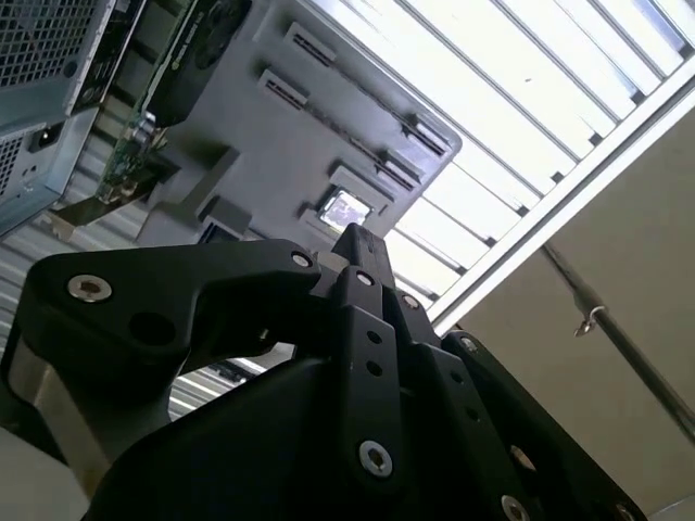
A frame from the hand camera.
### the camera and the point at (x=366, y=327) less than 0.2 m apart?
yes

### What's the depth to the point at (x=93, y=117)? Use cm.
It's about 33.5 cm away.

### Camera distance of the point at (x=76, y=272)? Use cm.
Somewhere near 7.2 cm.

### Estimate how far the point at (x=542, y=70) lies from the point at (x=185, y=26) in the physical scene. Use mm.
I'd say 254 mm.

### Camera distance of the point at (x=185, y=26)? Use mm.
240 mm.

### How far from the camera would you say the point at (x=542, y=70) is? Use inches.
Around 12.7 in.

